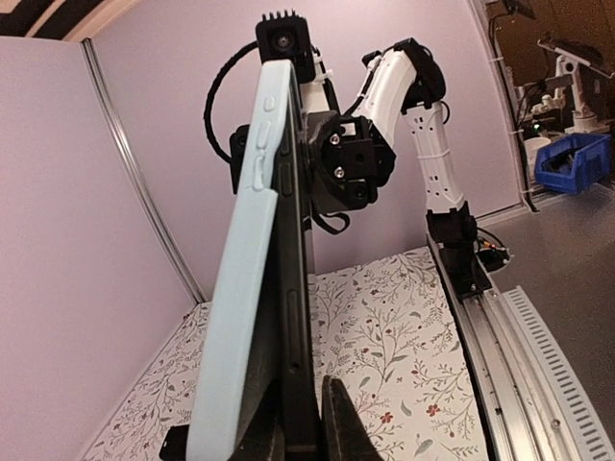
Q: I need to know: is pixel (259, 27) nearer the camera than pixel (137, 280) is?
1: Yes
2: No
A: 1
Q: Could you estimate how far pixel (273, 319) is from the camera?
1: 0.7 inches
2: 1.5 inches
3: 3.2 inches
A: 3
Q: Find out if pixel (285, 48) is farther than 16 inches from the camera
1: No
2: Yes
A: 1
